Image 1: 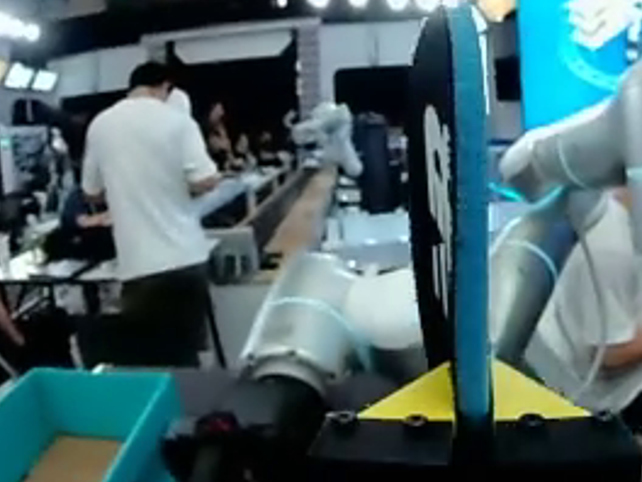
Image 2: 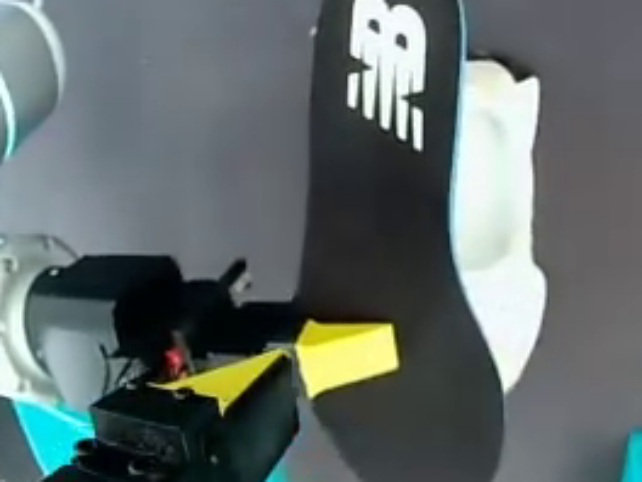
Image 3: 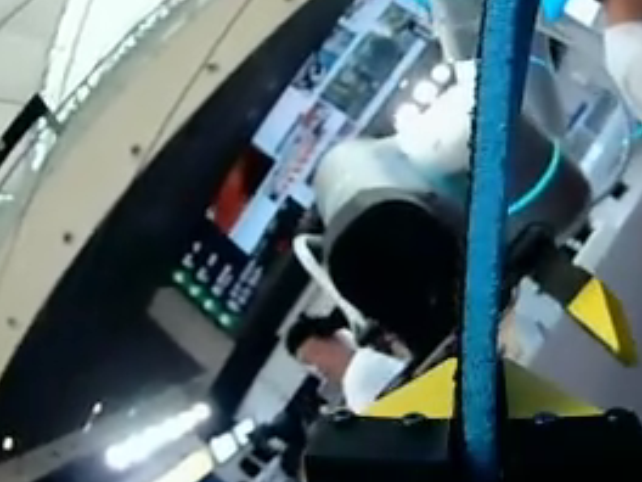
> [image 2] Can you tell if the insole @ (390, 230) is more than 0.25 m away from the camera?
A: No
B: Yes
A
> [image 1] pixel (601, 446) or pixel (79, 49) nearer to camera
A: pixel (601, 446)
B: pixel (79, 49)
A
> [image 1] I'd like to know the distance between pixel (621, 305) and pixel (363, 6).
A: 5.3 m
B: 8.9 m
A
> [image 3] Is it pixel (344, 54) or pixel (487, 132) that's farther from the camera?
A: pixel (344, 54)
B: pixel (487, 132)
A
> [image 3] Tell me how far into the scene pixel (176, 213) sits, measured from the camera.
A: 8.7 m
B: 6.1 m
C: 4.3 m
B
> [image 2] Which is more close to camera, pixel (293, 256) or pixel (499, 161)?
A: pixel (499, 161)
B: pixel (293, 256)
A
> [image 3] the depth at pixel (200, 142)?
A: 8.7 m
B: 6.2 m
B
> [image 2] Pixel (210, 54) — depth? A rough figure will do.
0.5 m.
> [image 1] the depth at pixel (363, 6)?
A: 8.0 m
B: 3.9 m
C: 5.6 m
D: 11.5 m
C
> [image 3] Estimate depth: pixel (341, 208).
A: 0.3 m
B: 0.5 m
A
